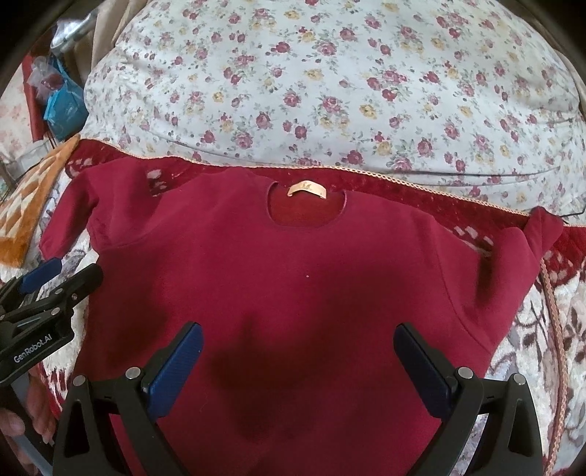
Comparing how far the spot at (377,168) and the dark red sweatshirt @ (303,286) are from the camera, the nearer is the dark red sweatshirt @ (303,286).
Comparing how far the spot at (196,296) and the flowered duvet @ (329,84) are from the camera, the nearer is the spot at (196,296).
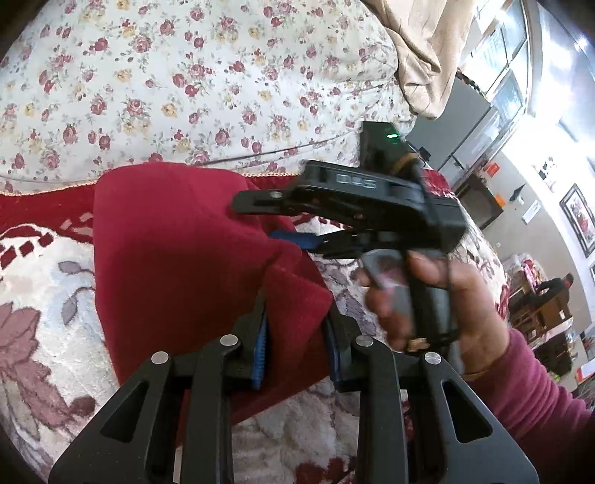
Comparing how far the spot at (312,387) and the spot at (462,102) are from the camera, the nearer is the spot at (312,387).
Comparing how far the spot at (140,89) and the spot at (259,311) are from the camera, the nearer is the spot at (259,311).
